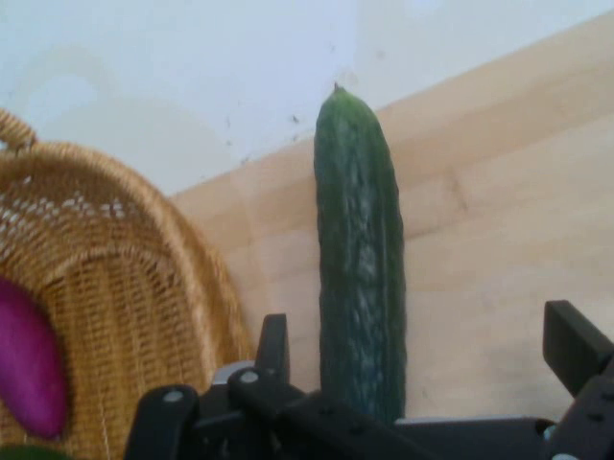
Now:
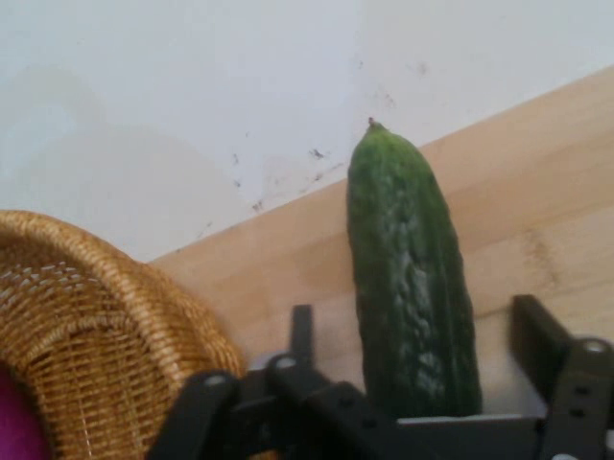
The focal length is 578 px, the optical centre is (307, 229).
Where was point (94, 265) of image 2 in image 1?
[120, 179]
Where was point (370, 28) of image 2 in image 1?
[339, 21]
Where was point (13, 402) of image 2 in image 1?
[32, 314]
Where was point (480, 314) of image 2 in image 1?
[410, 234]
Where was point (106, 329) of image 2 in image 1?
[113, 256]
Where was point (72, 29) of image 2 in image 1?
[91, 16]
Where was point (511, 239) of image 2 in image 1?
[437, 178]
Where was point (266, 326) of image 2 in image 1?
[247, 251]
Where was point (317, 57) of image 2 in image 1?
[296, 43]
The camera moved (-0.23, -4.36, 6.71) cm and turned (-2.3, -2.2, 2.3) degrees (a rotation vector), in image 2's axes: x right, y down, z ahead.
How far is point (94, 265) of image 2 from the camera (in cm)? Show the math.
In image 1: (120, 179)
Lens distortion: small
Without the rotation = (120, 179) rotated by (2.3, 2.2, -2.3) degrees = (141, 163)
Parallax in y = 163 - 265 = -102 px
Pixels from centre = 163 - 229 = -66 px
Depth = (focal length · move down - pixels from centre · move ahead) / parallax = (578 · (-4.36) - (-66) · 6.71) / (-102) = (-2520.08 - (-442.86)) / (-102) = -2077.22 / (-102) = 20.4 cm
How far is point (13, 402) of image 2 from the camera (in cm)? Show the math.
In image 1: (32, 314)
Lens distortion: small
Without the rotation = (32, 314) rotated by (2.3, 2.2, -2.3) degrees = (63, 299)
Parallax in y = 299 - 402 = -103 px
Pixels from centre = 299 - 229 = 70 px
Depth = (focal length · move down - pixels from centre · move ahead) / parallax = (578 · (-4.36) - 70 · 6.71) / (-103) = (-2520.08 - 469.7) / (-103) = -2989.78 / (-103) = 29.0 cm
